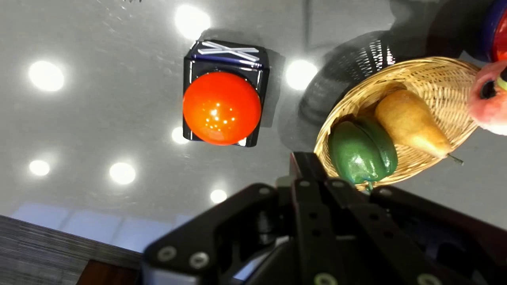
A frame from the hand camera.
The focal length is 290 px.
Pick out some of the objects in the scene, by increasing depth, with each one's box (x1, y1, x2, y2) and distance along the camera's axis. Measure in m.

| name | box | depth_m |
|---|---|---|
| pink plush toy | [468, 61, 507, 135] | 0.293 |
| orange ball | [183, 72, 261, 145] | 0.306 |
| black box | [183, 40, 270, 147] | 0.320 |
| green bell pepper | [328, 117, 398, 184] | 0.363 |
| yellow pear | [375, 90, 452, 158] | 0.367 |
| wicker basket | [314, 57, 479, 186] | 0.384 |

